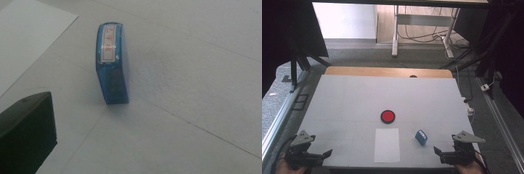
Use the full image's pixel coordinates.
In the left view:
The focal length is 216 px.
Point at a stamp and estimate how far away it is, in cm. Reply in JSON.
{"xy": [112, 58], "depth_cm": 15.3}
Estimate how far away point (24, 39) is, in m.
0.249
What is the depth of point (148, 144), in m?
0.177
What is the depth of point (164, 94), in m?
0.200
